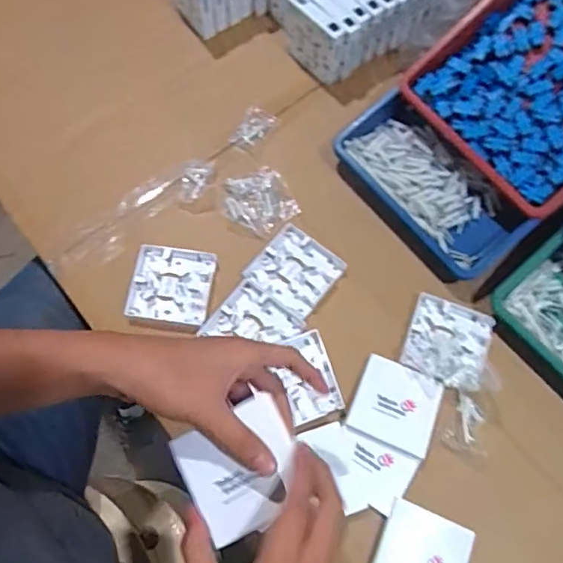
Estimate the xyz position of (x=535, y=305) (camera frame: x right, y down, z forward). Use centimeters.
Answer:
(28.7, 2.7, 59.5)

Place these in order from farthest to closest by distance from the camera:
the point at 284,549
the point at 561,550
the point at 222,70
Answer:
the point at 222,70 > the point at 561,550 > the point at 284,549

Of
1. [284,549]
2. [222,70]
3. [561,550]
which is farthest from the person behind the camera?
[222,70]

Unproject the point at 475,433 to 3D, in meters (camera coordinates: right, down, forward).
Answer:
(0.205, 0.160, 0.561)

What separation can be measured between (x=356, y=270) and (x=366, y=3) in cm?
35.0

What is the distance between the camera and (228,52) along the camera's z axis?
0.746m

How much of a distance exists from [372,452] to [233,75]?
52.0 centimetres

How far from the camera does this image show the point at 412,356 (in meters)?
0.582

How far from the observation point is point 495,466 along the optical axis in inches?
21.72

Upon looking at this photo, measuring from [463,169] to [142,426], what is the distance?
0.833 m

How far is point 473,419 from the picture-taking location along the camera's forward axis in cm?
55.8

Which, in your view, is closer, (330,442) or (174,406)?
(174,406)

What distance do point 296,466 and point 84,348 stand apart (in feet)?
0.581

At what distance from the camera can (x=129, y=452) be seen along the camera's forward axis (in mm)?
1159

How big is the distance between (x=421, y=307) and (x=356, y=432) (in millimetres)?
160

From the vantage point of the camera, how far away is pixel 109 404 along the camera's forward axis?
43.59 inches

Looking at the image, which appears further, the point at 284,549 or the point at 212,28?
the point at 212,28

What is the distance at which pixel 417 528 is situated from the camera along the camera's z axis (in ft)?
1.700

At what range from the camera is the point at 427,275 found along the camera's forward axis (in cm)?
62.2

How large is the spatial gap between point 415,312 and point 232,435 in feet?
0.985

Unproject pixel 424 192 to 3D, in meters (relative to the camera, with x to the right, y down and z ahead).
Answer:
(0.174, -0.109, 0.646)

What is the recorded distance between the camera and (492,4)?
2.099 ft

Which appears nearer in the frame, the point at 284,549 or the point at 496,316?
the point at 284,549
